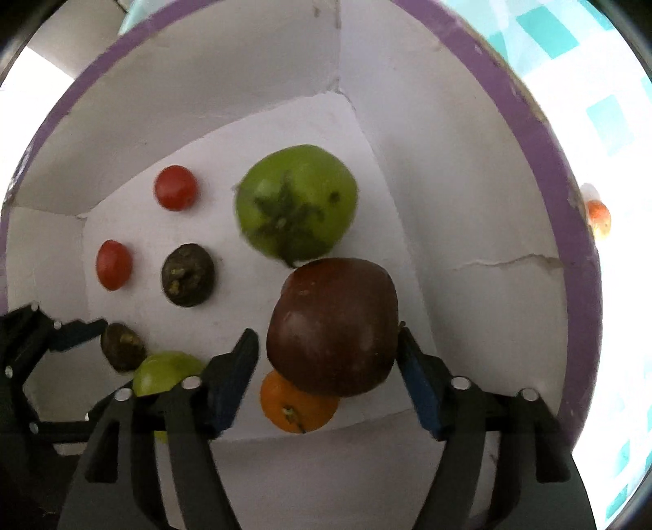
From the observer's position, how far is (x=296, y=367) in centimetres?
9.9

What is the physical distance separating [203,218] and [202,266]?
0.040 m

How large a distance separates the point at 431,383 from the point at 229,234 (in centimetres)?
15.8

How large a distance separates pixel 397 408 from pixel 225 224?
190 mm

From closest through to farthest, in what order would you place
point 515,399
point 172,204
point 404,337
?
point 515,399, point 404,337, point 172,204

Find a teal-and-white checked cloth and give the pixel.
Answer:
[611,113]

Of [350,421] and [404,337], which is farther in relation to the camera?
[350,421]

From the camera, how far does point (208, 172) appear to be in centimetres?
17.2

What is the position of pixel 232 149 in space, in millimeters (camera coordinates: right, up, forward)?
(-78, 98, 172)

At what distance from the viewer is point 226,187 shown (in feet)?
0.562

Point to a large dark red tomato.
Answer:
(334, 326)

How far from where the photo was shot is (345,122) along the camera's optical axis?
6.66 inches

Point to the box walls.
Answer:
[468,204]

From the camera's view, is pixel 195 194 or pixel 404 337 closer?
pixel 404 337

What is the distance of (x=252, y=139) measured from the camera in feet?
0.562

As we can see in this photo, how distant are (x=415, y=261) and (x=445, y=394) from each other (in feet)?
0.344

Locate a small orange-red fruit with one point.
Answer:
(598,216)

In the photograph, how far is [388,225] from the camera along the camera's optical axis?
0.167m

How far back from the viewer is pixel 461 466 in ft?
0.135

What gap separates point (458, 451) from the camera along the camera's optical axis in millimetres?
46

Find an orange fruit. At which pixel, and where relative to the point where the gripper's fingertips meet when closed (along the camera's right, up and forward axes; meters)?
[297,403], offset (-0.020, -0.038, -0.001)

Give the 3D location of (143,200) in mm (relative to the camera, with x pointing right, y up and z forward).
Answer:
(-169, 65, 174)
